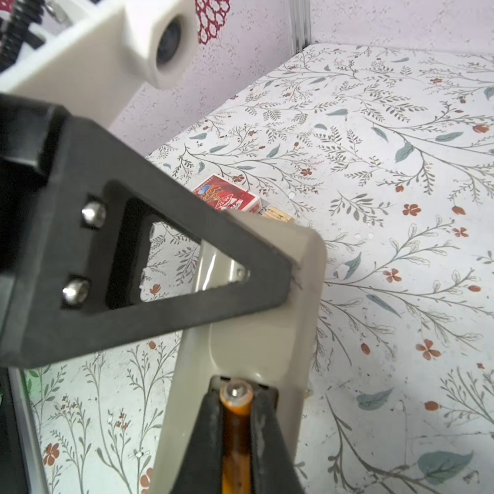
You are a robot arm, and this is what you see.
For the TCP to reach the orange battery near (236, 391), what translation is needed in the TCP frame, in centimeters? -> Right by 0.1 cm; up by 1.0 cm; back by 0.1 cm
